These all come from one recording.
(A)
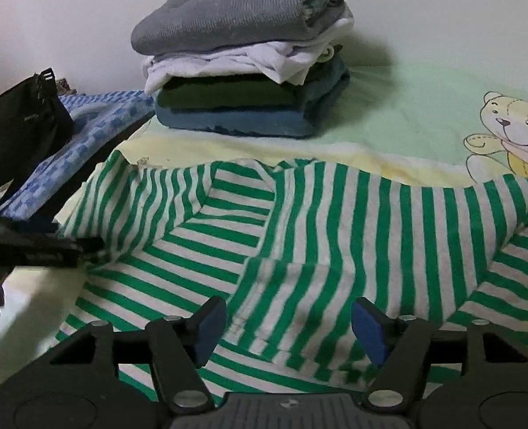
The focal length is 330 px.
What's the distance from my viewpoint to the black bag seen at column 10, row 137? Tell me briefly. 48.6 cm, roughly.
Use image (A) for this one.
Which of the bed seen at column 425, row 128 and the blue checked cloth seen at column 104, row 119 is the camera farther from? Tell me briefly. The blue checked cloth.
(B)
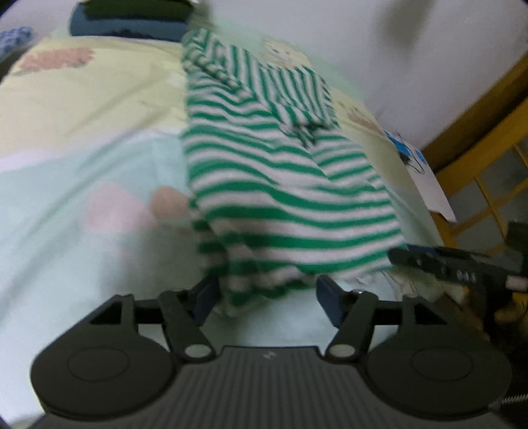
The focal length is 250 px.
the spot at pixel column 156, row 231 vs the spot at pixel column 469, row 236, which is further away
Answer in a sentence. I'd go with the spot at pixel column 469, row 236.
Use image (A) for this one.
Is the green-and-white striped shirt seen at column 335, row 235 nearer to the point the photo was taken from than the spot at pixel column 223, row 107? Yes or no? Yes.
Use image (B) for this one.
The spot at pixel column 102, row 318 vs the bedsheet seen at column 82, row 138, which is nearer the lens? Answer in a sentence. It looks like the spot at pixel column 102, row 318 is nearer.
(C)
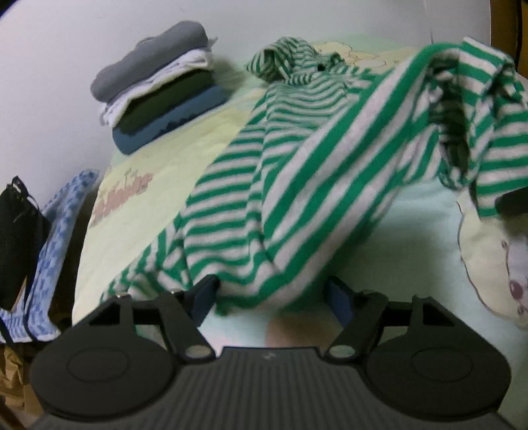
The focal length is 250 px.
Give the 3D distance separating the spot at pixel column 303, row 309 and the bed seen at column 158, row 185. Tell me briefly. Roughly 25.2 cm in a straight line.
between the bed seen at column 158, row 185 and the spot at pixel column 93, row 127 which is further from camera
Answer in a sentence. The more distant is the spot at pixel column 93, row 127.
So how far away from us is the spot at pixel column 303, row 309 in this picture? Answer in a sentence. It's about 15.2 cm away.
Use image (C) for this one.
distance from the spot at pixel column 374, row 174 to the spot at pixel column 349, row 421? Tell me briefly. About 13.2 cm, straight-line.
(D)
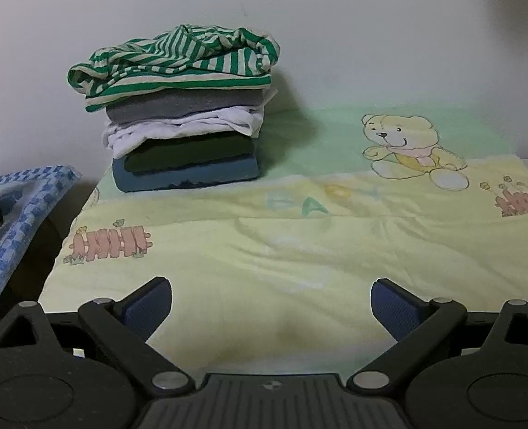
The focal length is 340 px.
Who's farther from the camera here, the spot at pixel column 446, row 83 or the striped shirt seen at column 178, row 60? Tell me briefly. Farther: the spot at pixel column 446, row 83
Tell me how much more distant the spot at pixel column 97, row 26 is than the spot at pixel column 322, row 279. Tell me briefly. Close to 16.4 cm.
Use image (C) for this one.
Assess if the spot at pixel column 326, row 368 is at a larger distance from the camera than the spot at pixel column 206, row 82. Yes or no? No.
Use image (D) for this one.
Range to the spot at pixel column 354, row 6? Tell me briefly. 53.5 cm.
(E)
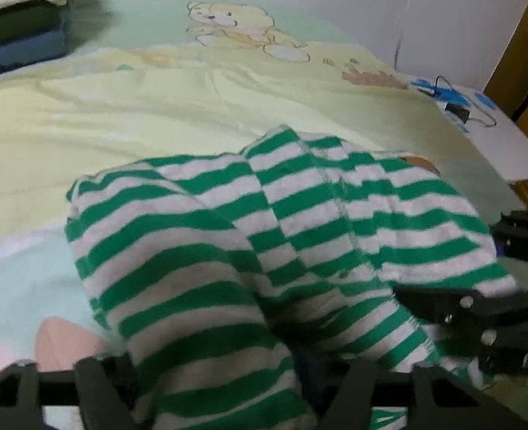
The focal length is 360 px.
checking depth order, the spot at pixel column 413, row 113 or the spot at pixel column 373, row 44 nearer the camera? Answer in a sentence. The spot at pixel column 413, row 113 is nearer the lens.
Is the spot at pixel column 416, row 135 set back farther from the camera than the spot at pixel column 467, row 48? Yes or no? No.
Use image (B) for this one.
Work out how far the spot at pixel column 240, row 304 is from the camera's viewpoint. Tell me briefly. Around 16.5 cm.
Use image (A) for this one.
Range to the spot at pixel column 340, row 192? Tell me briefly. Estimated at 25.1 cm.
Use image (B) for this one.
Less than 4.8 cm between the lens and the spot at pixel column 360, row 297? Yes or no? No.
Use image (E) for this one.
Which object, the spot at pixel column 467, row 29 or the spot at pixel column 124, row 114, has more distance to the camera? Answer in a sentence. The farther one is the spot at pixel column 467, row 29.
